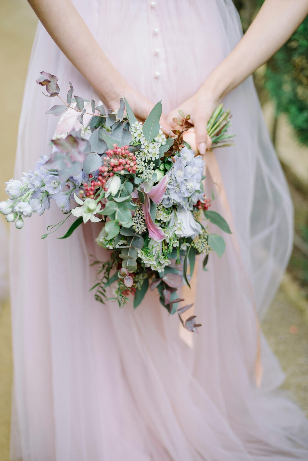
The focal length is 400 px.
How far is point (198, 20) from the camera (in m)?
1.19
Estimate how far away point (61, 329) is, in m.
1.14
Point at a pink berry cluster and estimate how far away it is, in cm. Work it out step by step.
Pixel: (110, 169)
Edges: (80, 196), (129, 151)
Apparent size = √((129 − 80)² + (196 − 151)²) = 67 px
Real size ≈ 14.0 cm
Distance = focal length × real size ÷ apparent size = 400 × 14.0 ÷ 67 = 83.6 cm
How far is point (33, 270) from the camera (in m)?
1.15
